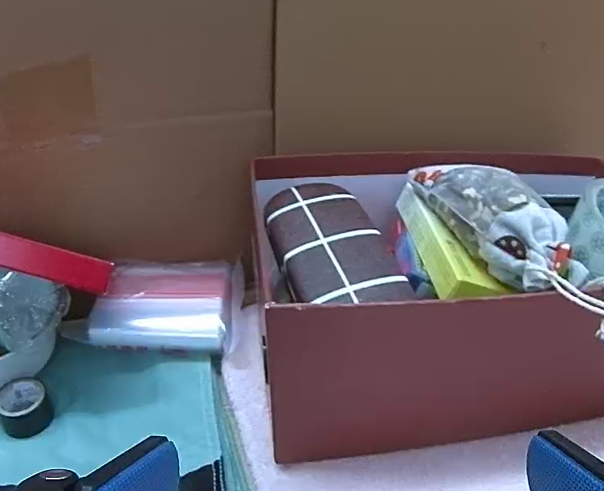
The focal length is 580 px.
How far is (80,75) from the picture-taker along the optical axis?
0.372 m

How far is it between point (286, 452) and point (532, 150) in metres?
0.329

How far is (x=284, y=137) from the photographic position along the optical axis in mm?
428

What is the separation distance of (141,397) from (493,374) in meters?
0.220

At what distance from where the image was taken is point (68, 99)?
377mm

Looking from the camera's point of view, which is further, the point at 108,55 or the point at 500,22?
the point at 500,22

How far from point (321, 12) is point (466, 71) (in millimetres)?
122

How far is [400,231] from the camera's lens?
395 mm

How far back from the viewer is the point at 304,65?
40.5cm

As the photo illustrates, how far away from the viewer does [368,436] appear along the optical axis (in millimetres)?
301

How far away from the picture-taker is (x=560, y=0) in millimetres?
407

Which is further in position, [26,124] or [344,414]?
[26,124]

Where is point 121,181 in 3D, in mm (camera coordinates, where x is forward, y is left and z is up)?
(415, 134, 48)

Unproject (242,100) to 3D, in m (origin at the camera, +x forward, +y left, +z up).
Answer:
(0.409, 0.044, 0.104)

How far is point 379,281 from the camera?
1.020 ft

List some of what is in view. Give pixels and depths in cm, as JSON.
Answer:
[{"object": "black tape roll", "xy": [23, 407], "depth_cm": 32.9}, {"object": "red lid", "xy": [5, 247], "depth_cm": 30.6}, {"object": "brown checked case", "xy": [331, 256], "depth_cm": 32.4}, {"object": "seed bag", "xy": [468, 192], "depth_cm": 33.9}, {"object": "dark red box", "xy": [487, 363], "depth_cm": 28.3}, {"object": "grey drawstring pouch", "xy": [527, 247], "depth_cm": 29.4}]

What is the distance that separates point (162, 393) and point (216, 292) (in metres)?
0.084

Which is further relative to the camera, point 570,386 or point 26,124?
point 26,124
